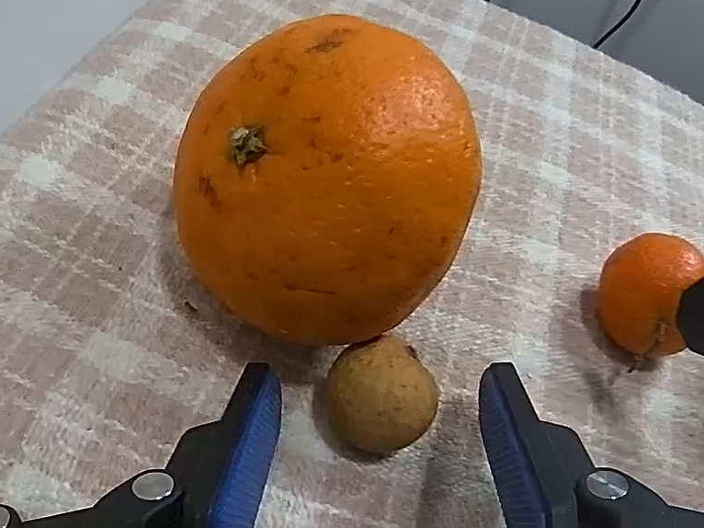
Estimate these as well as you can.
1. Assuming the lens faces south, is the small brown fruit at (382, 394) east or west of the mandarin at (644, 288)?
east
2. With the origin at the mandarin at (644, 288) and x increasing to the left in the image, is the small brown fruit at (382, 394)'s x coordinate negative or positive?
positive
